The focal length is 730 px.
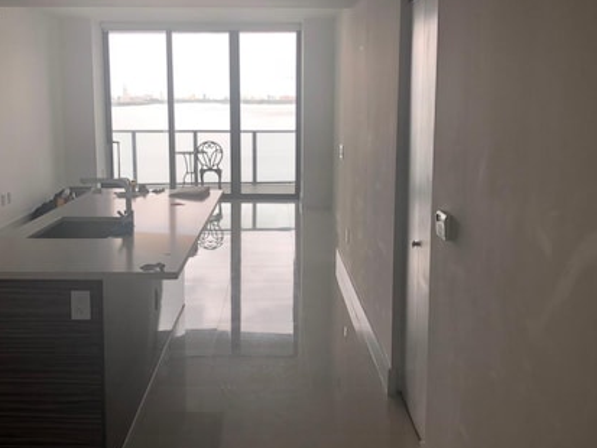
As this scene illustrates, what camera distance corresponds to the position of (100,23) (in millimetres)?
10301

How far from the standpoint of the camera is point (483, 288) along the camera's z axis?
2.19 metres

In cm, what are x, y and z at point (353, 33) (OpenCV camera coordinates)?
(45, -157, 605)

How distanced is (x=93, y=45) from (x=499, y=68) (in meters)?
9.00

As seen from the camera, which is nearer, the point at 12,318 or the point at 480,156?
the point at 480,156

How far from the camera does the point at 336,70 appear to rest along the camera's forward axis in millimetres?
9193

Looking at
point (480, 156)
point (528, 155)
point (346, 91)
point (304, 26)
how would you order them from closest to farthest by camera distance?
point (528, 155)
point (480, 156)
point (346, 91)
point (304, 26)

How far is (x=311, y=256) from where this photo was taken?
7204 mm

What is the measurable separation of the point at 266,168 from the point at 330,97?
76.3 inches

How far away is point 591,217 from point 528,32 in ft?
1.91

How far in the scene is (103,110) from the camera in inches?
417

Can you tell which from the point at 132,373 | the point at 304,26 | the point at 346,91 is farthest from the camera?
the point at 304,26

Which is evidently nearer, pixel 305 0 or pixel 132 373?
pixel 132 373

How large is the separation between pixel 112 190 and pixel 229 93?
5582 millimetres

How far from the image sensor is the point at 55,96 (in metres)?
9.81

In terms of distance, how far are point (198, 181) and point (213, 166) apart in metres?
0.33

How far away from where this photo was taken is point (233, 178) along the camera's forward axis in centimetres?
1118

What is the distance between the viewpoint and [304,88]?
10.0m

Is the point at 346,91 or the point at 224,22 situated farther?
the point at 224,22

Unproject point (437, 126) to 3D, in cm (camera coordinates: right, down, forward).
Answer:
(52, -37, 275)

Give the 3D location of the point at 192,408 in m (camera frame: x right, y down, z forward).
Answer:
(-0.52, 0.91, 3.60)

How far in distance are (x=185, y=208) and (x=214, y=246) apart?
9.79ft

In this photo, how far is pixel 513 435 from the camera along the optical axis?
6.28 feet
